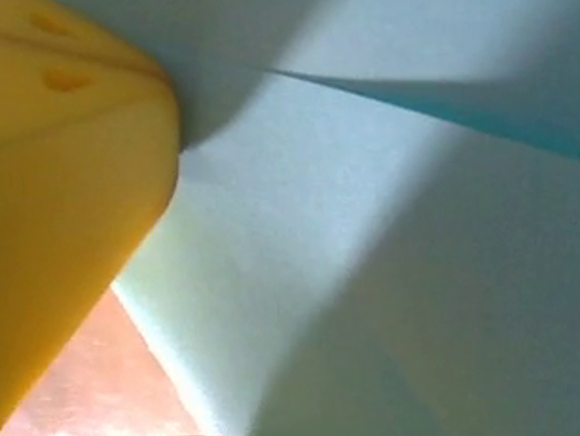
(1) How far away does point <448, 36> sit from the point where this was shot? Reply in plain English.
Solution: The distance between the lens and point <448, 36> is 6.4 cm.
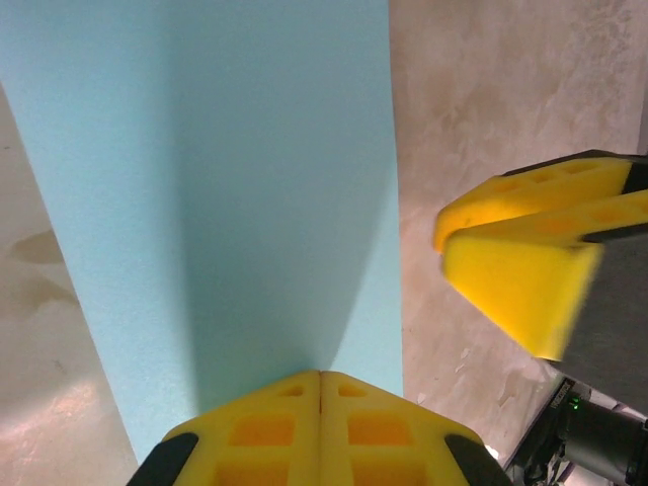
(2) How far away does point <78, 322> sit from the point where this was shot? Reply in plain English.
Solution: The distance between the lens and point <78, 322> is 9.6 cm.
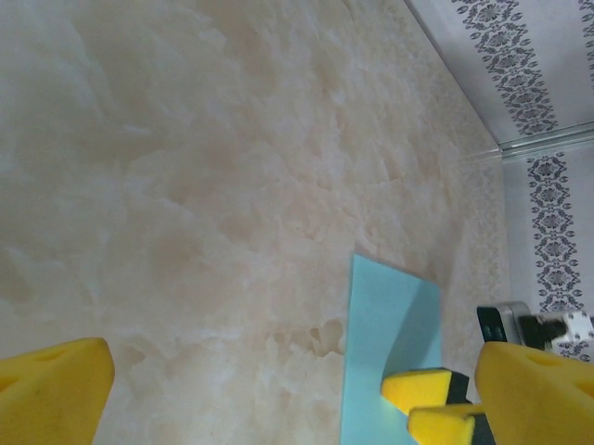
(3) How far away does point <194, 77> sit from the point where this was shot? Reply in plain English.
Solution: The distance between the lens and point <194, 77> is 21.0 cm.
